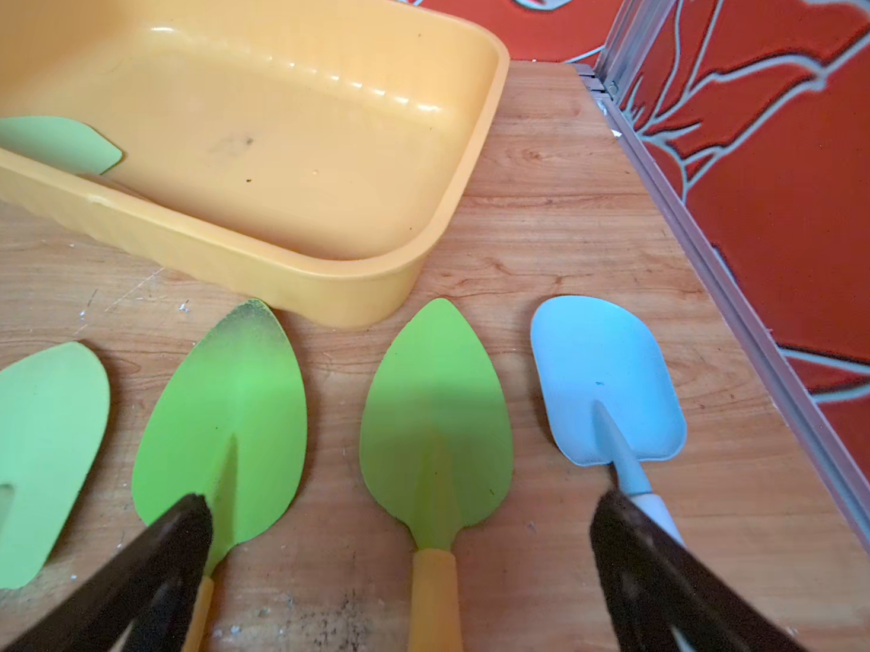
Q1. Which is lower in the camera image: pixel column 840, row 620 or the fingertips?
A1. Pixel column 840, row 620 is lower in the camera image.

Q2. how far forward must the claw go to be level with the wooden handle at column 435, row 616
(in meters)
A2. Close to 0.016 m.

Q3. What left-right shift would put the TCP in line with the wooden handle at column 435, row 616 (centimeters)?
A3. Close to 1.1 cm right.

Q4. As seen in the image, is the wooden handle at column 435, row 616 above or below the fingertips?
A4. In the image, the wooden handle at column 435, row 616 is below the fingertips.

